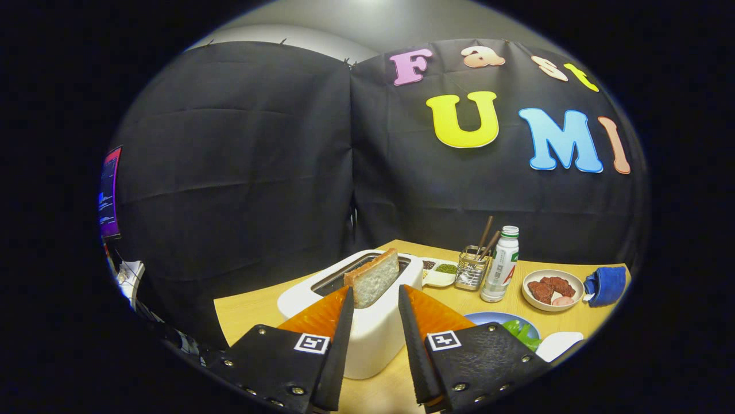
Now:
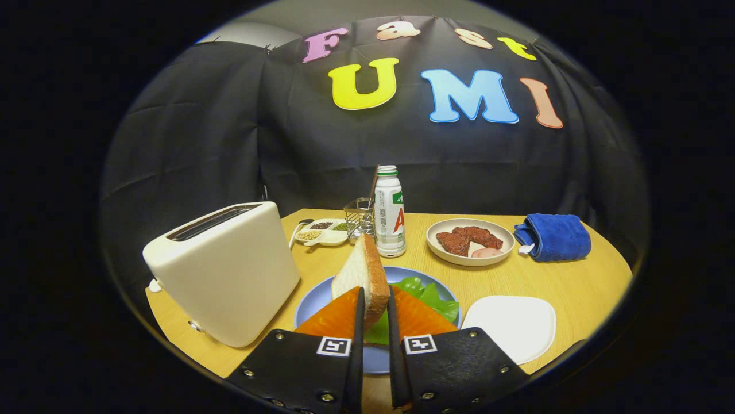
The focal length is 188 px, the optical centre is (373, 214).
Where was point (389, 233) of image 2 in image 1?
[499, 284]
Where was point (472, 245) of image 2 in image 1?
[554, 294]
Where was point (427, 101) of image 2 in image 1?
[527, 145]
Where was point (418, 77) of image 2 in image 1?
[517, 117]
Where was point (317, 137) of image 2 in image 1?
[421, 171]
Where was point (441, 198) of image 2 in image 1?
[531, 244]
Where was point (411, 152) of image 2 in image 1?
[511, 199]
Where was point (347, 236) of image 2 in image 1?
[454, 279]
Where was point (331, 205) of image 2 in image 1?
[427, 241]
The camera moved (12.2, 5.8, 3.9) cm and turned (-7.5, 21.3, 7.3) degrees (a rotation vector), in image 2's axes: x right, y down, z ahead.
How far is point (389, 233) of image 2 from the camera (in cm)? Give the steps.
In image 1: (499, 284)
Lens distortion: too large to triangulate
Depth by eye ≈ 37.5 cm
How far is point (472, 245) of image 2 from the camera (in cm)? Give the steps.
In image 1: (554, 294)
Lens distortion: too large to triangulate
Depth by eye ≈ 38.6 cm
